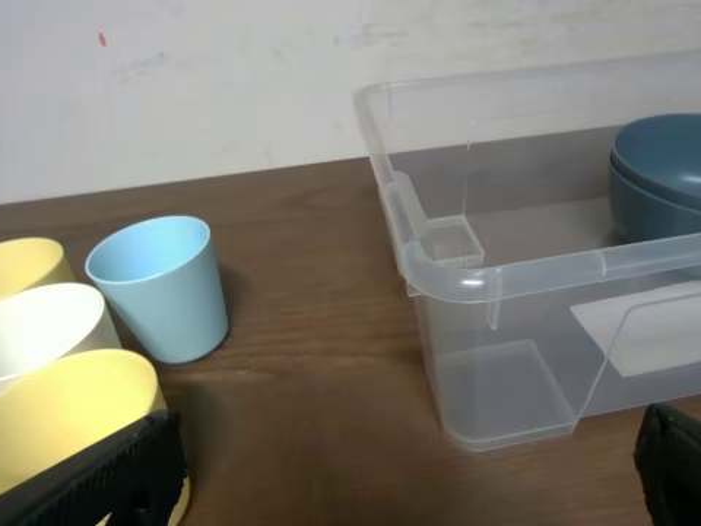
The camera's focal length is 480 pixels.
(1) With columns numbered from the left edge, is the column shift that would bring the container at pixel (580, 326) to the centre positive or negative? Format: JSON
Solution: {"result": "negative"}
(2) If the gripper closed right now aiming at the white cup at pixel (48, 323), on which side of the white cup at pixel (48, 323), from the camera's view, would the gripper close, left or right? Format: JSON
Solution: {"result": "right"}
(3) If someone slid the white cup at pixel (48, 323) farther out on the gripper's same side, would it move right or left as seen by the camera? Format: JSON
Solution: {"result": "left"}
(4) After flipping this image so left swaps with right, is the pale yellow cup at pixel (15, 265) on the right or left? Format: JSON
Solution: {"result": "right"}
